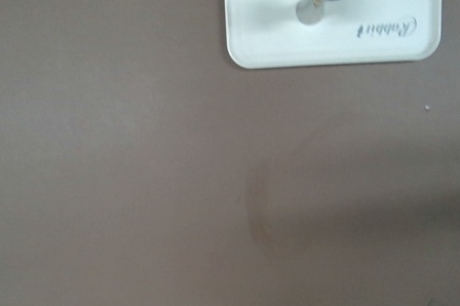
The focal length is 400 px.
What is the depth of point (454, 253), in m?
0.63
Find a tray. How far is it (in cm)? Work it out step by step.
Location: (381, 43)
Opposite edges: (224, 5), (441, 5)
Size in the image = 441 - 224 = 217 px
Actual size ≈ 31.3 cm
Depth = focal length · actual size / size in the image = 400 · 31.3 / 217 = 57.7 cm
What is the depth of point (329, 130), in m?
0.60
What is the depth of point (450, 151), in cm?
60.5
